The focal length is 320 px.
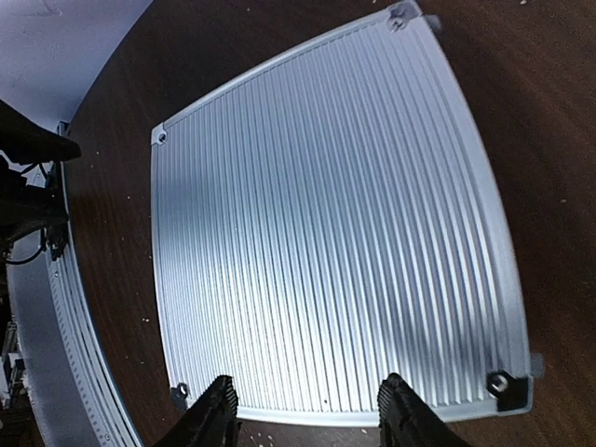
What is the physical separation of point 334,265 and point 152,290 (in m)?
0.231

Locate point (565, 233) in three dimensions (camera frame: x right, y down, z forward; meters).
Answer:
(0.155, 0.007, 0.142)

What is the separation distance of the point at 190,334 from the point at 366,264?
116mm

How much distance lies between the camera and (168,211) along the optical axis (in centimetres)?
20.1

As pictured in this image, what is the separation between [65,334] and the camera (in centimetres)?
39.1

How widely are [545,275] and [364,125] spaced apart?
5.35 inches

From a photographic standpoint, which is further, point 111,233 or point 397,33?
point 111,233

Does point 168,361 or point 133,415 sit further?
point 133,415

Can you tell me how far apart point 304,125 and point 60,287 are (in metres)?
0.502

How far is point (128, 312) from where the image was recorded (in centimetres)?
30.9

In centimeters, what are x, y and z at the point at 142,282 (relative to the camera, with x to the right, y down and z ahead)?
(-17.0, 6.5, 30.2)

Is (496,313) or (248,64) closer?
(496,313)

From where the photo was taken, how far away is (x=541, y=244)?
14.9cm

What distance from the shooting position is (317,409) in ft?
0.437

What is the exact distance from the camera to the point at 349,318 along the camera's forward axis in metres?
0.133

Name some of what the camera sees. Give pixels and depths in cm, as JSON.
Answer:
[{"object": "lid", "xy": [326, 223], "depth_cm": 14.5}]

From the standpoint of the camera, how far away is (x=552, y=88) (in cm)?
15.1

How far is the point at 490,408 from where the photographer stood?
0.322 feet
